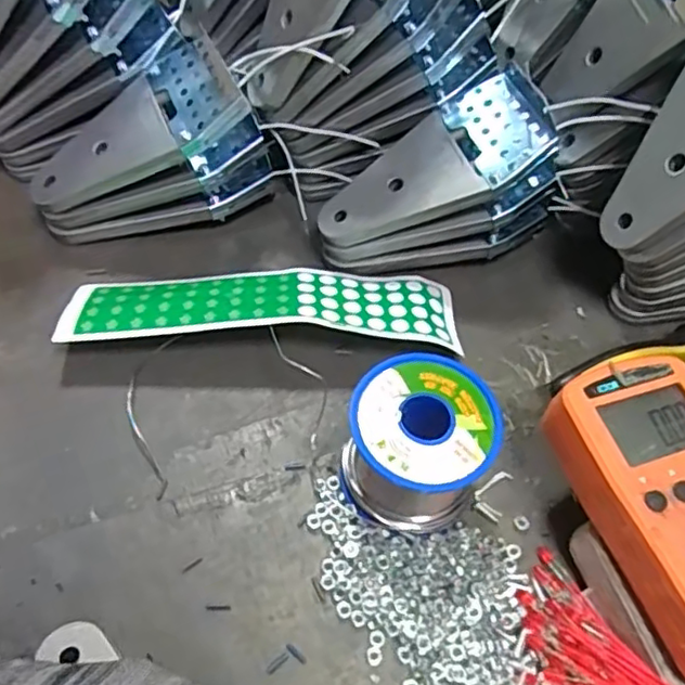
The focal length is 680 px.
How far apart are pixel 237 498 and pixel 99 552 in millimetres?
67

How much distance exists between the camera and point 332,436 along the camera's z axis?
0.360 m

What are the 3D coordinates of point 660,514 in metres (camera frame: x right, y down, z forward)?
(0.124, 0.067, 0.264)

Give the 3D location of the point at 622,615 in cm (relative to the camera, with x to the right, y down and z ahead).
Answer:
(11.8, 11.4, 28.4)

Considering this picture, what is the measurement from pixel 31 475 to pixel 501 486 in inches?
9.24

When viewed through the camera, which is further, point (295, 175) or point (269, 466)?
point (295, 175)

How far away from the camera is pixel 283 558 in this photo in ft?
1.044

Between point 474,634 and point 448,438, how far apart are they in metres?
0.088

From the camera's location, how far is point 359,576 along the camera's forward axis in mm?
311

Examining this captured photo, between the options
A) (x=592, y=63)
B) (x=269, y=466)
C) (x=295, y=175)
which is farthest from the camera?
(x=295, y=175)

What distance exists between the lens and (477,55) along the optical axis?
0.410m

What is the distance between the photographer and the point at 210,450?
349 mm

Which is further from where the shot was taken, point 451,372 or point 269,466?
point 269,466

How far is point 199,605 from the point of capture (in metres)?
0.303

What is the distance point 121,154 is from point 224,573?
0.239 m

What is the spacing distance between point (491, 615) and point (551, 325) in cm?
18.3

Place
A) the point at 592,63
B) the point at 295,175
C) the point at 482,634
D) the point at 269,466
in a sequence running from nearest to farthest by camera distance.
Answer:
1. the point at 482,634
2. the point at 269,466
3. the point at 592,63
4. the point at 295,175

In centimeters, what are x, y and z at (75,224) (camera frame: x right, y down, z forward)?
(-16.2, -7.1, 41.1)

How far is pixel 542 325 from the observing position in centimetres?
41.3

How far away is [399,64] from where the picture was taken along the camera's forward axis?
0.387 m

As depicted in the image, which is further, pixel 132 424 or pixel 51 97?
pixel 51 97

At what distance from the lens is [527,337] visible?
1.333 ft

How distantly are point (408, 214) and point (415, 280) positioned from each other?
0.146 feet
